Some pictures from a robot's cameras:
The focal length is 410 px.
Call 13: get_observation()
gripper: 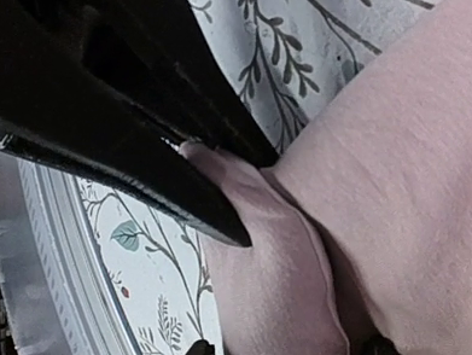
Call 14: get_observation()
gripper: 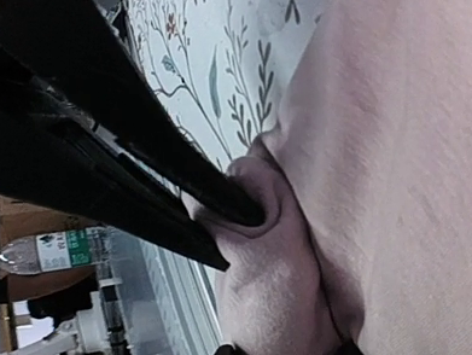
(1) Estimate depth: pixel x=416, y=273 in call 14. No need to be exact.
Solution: Approx. 7cm
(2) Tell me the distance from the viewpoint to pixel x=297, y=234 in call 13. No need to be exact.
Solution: Approx. 8cm
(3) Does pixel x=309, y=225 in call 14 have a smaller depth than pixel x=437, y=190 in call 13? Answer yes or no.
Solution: No
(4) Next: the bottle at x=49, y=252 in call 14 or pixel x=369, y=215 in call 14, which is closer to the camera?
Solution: Pixel x=369, y=215 in call 14
